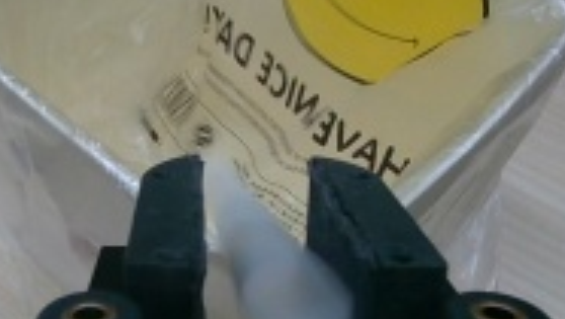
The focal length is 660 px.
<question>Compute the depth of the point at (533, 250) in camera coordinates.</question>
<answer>0.340 m</answer>
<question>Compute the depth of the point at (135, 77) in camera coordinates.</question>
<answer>0.285 m</answer>
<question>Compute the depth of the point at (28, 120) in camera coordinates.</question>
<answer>0.163 m</answer>
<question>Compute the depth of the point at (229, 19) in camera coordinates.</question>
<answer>0.304 m</answer>
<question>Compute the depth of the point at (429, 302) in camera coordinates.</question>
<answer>0.076 m</answer>
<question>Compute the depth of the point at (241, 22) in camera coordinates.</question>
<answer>0.301 m</answer>
